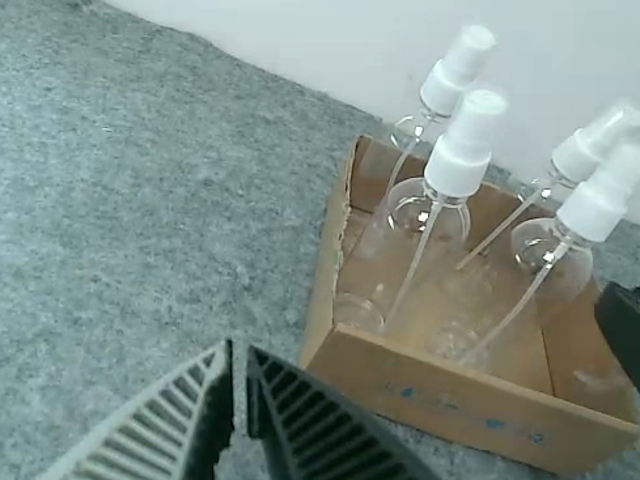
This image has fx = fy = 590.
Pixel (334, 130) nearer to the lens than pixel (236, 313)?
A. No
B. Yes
A

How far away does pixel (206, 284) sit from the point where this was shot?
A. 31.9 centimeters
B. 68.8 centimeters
A

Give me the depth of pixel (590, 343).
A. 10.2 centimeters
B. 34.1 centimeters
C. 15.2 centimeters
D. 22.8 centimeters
B

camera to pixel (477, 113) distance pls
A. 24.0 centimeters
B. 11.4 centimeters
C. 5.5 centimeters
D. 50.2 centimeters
A

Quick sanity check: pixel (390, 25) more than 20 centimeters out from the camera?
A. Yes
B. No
A

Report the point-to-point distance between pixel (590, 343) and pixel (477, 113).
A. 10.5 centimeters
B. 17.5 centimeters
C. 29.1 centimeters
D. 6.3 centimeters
B

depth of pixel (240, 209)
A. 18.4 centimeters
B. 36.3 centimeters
B

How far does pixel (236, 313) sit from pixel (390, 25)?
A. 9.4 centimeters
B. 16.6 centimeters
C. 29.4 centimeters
C

